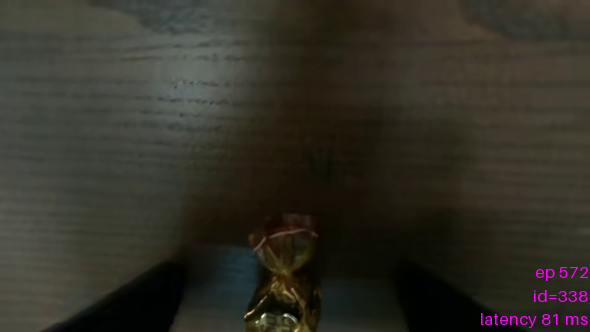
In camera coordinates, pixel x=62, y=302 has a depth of 99 millimeters.
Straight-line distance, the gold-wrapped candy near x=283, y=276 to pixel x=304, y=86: 51 millimeters.
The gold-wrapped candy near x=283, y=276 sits 81 millimeters from the camera.
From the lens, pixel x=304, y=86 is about 77 millimeters away.
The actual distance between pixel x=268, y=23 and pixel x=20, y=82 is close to 68 millimeters.
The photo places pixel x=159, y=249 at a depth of 92 millimeters.
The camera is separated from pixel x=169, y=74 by 78 millimeters.
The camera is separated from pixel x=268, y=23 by 73 millimeters.
